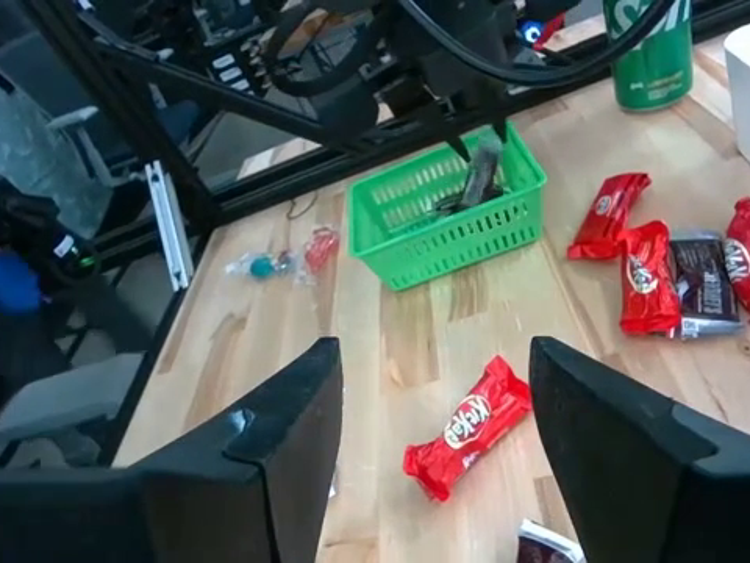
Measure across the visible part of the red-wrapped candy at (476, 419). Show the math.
True size ≈ 8.1 cm
Edges: (418, 482), (516, 378)
Size in the image = sqrt((516 - 418)^2 + (482 - 378)^2) = 143 px
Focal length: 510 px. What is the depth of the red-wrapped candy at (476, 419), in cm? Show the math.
Distance = focal length * true size / size in the image = 510 * 8.1 / 143 = 28.9 cm
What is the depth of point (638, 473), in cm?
6.8
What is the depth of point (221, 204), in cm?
64.8
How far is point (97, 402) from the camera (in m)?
0.477
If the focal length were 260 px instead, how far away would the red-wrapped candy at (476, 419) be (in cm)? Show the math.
Distance = focal length * true size / size in the image = 260 * 8.1 / 143 = 14.7 cm
